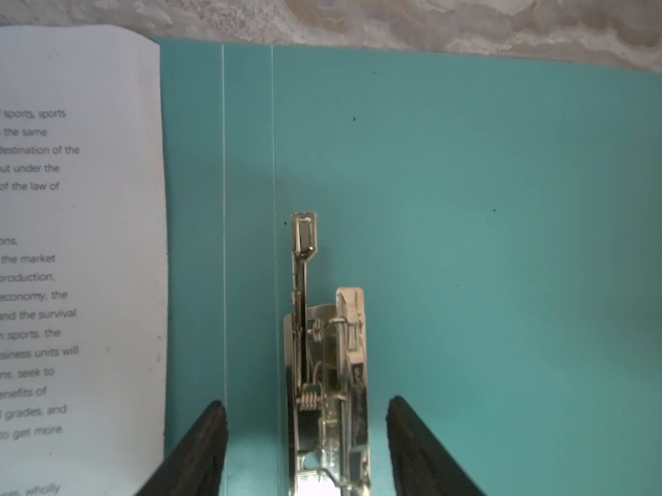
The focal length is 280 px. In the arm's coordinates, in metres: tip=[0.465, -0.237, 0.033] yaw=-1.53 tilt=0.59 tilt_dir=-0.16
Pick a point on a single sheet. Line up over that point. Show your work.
Single sheet: at (37, 215)
Spot straight below the gripper: (301, 407)
Error right in the image ≈ -0.099 m
Error up in the image ≈ 0.066 m
Image right, in the arm's axes = (cos(yaw), sin(yaw)) = (cos(-1.53), sin(-1.53)) = (0.041, -0.999)
Image up, in the arm's axes = (-sin(yaw), cos(yaw)) = (0.999, 0.041)
Move = error right · image right + error up · image up = -0.099 · (0.041, -0.999) + 0.066 · (0.999, 0.041) = (0.062, 0.102) m
New position = tip + move = (0.465, -0.237) + (0.062, 0.102) = (0.527, -0.135) m
Length of the move = √(0.062² + 0.102²) = 0.119 m
Lined up before moving (within 0.02 m)? 0.119 ≥ 0.02, so no
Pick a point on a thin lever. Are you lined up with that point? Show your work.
Thin lever: at (303, 232)
Spot straight below the gripper: (301, 407)
Error right in the image ≈ 0.000 m
Error up in the image ≈ 0.060 m
Image right, in the arm's axes = (cos(yaw), sin(yaw)) = (cos(-1.53), sin(-1.53)) = (0.041, -0.999)
Image up, in the arm's axes = (-sin(yaw), cos(yaw)) = (0.999, 0.041)
Move = error right · image right + error up · image up = 0.000 · (0.041, -0.999) + 0.060 · (0.999, 0.041) = (0.060, 0.002) m
New position = tip + move = (0.465, -0.237) + (0.060, 0.002) = (0.525, -0.235) m
Length of the move = √(0.060² + 0.002²) = 0.060 m
Lined up (within 0.02 m)? 0.060 ≥ 0.02, so no
